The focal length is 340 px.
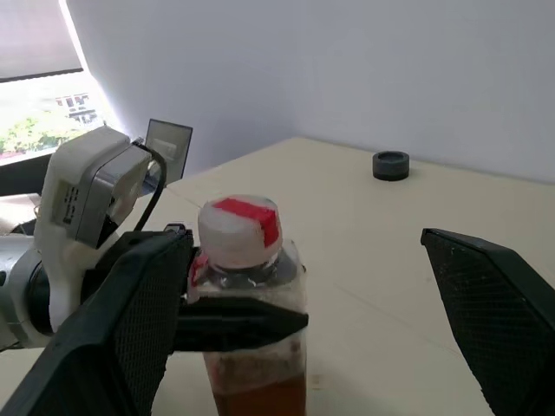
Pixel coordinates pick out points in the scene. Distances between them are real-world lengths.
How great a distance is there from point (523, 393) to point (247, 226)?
0.317 ft

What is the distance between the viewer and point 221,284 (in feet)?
0.493

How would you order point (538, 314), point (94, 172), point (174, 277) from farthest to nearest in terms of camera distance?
point (94, 172) → point (174, 277) → point (538, 314)

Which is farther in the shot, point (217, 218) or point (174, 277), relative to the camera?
point (217, 218)

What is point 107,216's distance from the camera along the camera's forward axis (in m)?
0.146

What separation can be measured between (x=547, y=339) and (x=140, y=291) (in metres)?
0.074

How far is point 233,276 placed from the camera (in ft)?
0.483

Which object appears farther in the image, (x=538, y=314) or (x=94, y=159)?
(x=94, y=159)

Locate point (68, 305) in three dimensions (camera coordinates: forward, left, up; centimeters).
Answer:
(15.6, 9.3, -4.4)

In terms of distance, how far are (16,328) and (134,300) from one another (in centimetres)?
15.3

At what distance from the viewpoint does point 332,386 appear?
0.870 ft

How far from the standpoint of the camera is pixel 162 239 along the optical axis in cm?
8.9

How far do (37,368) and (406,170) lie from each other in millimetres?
583

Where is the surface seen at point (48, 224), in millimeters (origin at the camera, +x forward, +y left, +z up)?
(141, 92, -6)

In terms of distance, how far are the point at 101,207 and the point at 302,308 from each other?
9.8 cm

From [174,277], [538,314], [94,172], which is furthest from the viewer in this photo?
[94,172]

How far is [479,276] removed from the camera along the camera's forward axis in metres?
0.075

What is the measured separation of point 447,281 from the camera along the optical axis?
8.9cm

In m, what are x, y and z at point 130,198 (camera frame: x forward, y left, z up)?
(0.165, 0.068, 0.005)

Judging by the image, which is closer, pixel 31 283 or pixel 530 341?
pixel 530 341

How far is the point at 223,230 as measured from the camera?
13.8 cm

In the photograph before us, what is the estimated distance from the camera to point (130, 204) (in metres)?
0.168
